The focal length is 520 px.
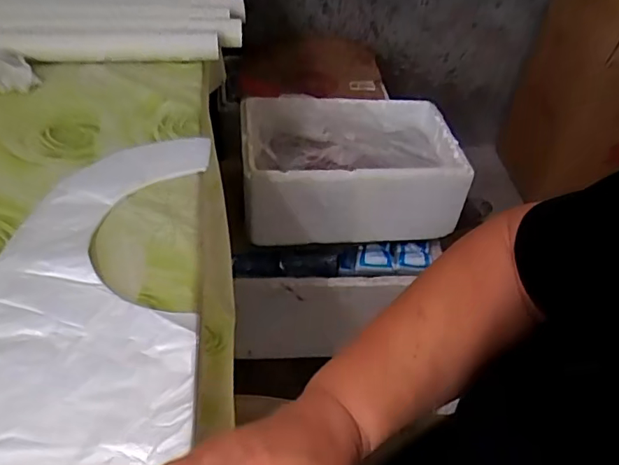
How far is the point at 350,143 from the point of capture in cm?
102.8

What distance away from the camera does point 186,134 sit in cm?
62.6

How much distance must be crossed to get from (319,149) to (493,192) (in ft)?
2.926

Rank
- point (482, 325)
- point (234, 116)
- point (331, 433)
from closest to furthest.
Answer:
1. point (331, 433)
2. point (482, 325)
3. point (234, 116)

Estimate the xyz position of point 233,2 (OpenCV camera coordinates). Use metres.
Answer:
(-0.112, -0.344, 0.784)

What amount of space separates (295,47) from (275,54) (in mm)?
62

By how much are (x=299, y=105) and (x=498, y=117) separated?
1148mm

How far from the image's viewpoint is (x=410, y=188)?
944 millimetres

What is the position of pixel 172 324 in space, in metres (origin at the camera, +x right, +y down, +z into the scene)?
(-0.113, 0.076, 0.437)

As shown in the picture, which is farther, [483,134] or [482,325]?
[483,134]

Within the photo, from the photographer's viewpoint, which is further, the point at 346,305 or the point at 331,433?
the point at 346,305

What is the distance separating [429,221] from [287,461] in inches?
30.89

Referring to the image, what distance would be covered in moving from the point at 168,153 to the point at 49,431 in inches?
12.70

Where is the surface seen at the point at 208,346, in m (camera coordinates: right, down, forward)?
(-0.111, 0.126, 0.579)

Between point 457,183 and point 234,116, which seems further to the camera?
point 234,116

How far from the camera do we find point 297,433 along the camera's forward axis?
30.8 cm

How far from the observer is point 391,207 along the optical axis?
97.0 centimetres

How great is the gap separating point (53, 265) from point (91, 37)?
1.247ft

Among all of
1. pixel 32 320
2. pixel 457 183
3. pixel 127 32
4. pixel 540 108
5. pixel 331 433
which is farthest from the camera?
pixel 540 108

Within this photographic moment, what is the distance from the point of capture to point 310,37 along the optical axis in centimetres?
148.4

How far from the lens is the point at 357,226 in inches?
38.96

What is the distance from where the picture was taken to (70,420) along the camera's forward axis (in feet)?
1.251

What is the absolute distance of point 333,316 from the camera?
1037 mm
